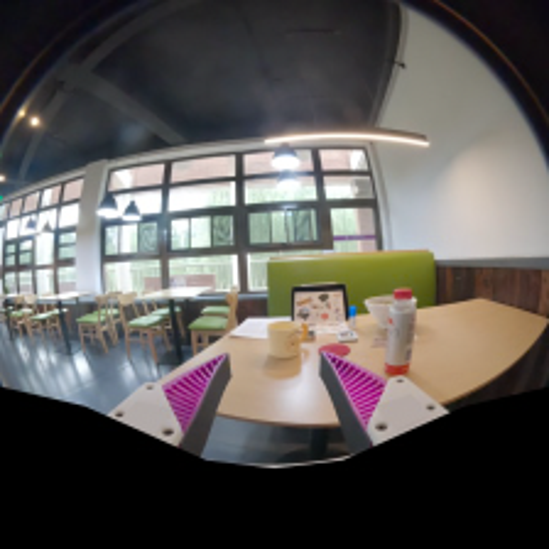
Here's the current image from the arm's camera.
Q1. Find the distance between the light wooden table at (275, 393) and the camera. Give it in feet.
A1. 1

Q2. Does the photo show a green booth seat?
A2. yes

Q3. How far does the camera sit from the point at (403, 165)? Give it in feet.
A3. 6

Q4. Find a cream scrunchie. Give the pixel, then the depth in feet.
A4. not in frame

